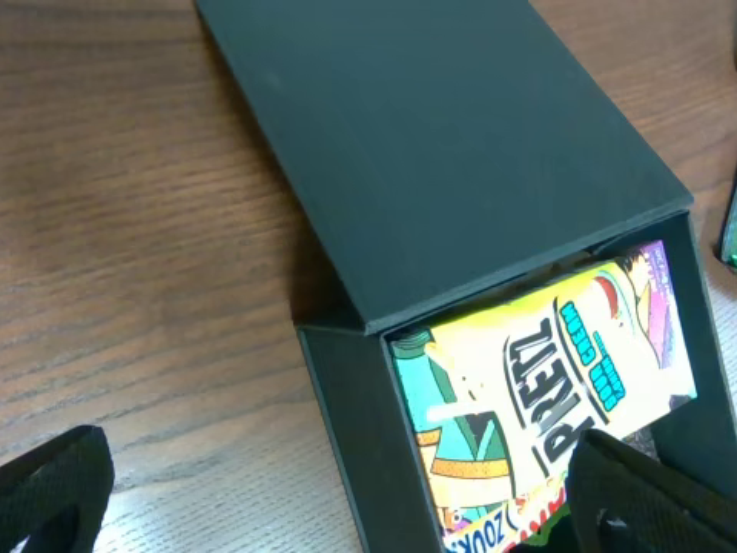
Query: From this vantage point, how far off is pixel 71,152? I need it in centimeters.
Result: Roughly 20.4 cm.
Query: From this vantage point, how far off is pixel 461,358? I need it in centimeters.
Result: Roughly 19.2 cm.
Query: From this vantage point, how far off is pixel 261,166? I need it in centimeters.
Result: Roughly 24.3 cm.
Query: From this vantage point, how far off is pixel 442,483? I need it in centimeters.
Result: Roughly 18.9 cm.
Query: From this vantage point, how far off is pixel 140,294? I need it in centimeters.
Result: Roughly 21.5 cm.
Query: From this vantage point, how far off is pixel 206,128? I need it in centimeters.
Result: Roughly 23.1 cm.
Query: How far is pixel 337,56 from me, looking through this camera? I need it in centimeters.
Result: I'd say 23.5 cm.
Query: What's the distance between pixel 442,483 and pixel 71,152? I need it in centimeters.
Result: Straight line: 20.3 cm.
